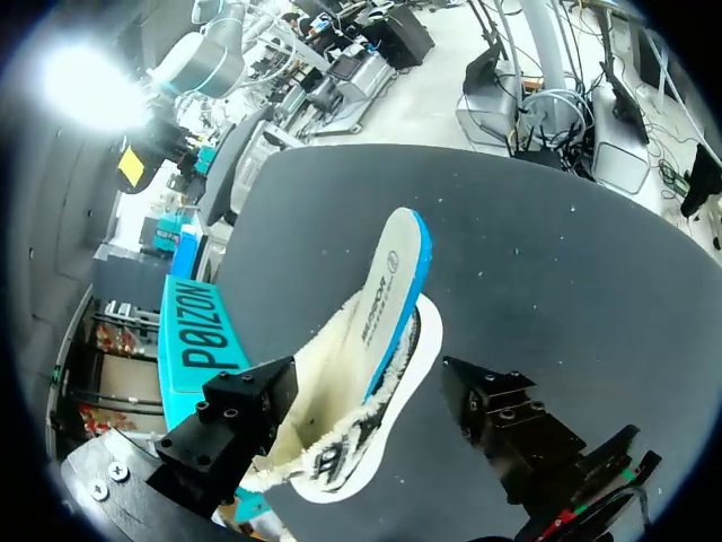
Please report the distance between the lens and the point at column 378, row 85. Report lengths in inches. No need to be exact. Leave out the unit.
56
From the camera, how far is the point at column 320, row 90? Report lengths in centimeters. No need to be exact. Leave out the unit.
161
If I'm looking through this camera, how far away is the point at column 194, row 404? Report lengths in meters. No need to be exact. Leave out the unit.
0.24
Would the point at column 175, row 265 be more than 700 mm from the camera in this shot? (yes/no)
yes
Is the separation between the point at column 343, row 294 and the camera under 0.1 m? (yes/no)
no
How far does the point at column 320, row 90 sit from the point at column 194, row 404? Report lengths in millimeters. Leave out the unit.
2300
